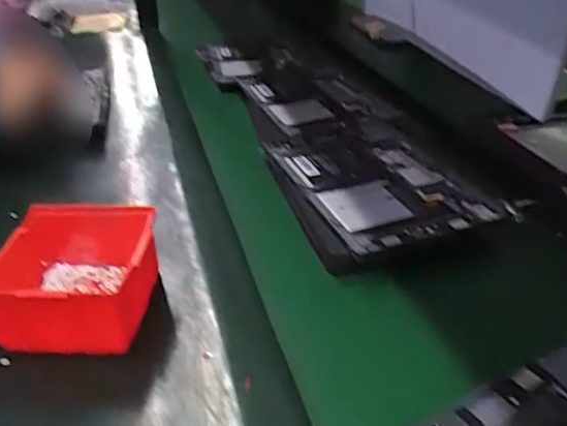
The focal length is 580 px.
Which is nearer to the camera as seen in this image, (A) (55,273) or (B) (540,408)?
(B) (540,408)

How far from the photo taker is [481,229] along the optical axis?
0.54 metres

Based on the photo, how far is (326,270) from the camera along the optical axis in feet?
1.74

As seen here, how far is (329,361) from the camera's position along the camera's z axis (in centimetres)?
55.9

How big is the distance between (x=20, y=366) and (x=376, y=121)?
0.52 meters

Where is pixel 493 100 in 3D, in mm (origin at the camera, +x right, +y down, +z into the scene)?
(283, -152, 791)

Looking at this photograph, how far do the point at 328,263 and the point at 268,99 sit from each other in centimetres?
39.7

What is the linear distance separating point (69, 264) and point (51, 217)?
51 mm

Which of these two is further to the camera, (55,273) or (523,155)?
(523,155)

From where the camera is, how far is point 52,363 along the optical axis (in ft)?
1.42

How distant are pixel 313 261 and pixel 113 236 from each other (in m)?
0.19

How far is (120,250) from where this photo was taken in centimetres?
51.1

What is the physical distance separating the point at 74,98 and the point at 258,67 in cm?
33.5

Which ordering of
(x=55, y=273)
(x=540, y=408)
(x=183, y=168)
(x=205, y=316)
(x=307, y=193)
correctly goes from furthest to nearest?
(x=183, y=168) > (x=307, y=193) > (x=55, y=273) > (x=205, y=316) > (x=540, y=408)

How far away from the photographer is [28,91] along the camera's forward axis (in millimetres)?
855

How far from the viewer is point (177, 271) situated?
0.53m

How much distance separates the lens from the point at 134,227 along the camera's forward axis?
0.50 meters

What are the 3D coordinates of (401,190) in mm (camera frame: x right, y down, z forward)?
(125, -24, 616)

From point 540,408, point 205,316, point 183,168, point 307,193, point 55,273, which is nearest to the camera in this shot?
point 540,408

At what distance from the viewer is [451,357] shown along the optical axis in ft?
1.75

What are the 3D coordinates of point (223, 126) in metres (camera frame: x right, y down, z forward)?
(-0.086, -0.124, 0.825)

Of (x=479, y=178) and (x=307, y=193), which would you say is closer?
(x=307, y=193)

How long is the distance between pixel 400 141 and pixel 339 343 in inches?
11.46
